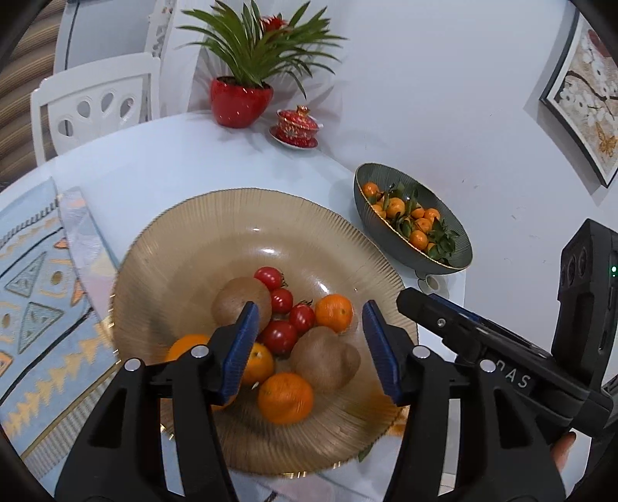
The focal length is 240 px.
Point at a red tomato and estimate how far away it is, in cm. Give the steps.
Position in the image: (269, 276)
Endpoints: (259, 268), (281, 286)
Span in pixels = √((281 − 259)² + (286 − 268)²) = 28 px
True span ≈ 3.0 cm
Distance = focal length × true span / span in pixels = 240 × 3.0 / 28 = 25.7 cm
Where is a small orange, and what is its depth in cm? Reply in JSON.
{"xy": [286, 396], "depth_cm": 15.1}
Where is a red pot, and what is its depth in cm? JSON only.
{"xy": [236, 105], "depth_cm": 44.6}
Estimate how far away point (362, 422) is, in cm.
15.3
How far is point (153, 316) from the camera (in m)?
0.168
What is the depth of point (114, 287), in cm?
12.9
